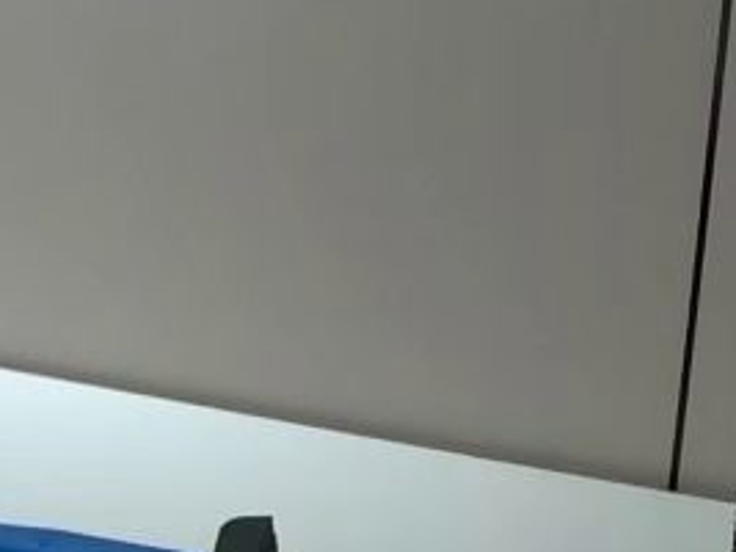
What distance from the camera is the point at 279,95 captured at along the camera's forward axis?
56.9cm

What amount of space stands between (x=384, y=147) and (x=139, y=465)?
0.704 ft

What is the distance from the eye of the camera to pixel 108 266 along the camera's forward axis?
654mm

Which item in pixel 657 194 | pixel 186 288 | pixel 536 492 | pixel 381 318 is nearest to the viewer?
pixel 657 194

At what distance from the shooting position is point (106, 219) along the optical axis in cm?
64.2

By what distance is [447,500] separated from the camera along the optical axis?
0.556 metres

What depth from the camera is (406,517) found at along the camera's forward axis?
0.546 m

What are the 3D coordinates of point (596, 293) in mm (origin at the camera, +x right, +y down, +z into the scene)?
(116, 9, 543)

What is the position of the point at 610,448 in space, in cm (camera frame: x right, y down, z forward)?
(13.0, 9.2, 57.4)

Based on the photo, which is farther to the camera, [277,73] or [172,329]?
[172,329]

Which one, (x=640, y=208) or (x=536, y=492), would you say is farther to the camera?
(x=536, y=492)

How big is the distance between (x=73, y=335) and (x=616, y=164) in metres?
0.356

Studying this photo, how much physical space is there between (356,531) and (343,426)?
0.103 meters

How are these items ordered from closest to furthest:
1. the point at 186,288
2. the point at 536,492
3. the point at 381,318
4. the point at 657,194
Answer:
the point at 657,194, the point at 536,492, the point at 381,318, the point at 186,288

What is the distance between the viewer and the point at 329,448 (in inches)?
23.81

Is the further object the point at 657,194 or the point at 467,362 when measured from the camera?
the point at 467,362

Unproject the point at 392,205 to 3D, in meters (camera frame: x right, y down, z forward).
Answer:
(0.014, -0.037, 0.568)

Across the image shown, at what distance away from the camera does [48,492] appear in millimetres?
577

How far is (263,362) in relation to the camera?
63.9cm

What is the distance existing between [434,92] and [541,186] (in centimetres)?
7.0

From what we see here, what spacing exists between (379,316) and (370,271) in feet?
0.086

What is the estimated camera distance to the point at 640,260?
0.527 m

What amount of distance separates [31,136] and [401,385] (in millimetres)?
254
